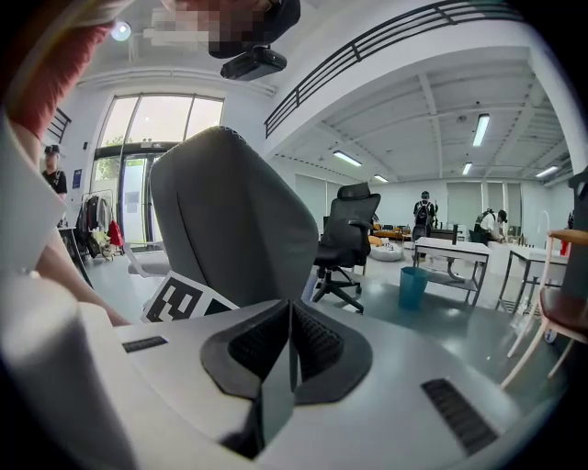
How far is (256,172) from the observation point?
182mm

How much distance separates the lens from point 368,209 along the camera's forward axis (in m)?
1.207

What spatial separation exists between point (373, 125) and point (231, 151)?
348.8cm

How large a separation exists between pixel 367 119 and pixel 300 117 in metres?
1.333

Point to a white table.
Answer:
(458,250)

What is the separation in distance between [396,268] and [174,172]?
349.9 cm

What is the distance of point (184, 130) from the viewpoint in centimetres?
271.2

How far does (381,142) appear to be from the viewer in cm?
288.7

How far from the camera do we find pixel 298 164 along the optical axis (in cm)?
460.9

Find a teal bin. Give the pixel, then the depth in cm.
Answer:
[412,287], 83.2 cm

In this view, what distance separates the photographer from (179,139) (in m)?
2.704

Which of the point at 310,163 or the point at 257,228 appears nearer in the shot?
the point at 257,228

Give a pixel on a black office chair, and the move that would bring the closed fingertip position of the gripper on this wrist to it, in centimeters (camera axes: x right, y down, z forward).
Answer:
(348, 234), offset (51.1, -3.2, 114.0)

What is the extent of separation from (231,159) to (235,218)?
8.6cm

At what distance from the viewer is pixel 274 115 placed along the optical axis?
3314 mm

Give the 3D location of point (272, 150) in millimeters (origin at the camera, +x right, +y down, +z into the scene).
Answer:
(-562, -2079, 3188)

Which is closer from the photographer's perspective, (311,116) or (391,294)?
(391,294)

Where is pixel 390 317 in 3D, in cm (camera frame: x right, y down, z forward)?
(70.5, 62.9, 81.4)

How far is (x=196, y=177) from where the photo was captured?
0.626 ft

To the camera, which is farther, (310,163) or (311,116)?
(310,163)
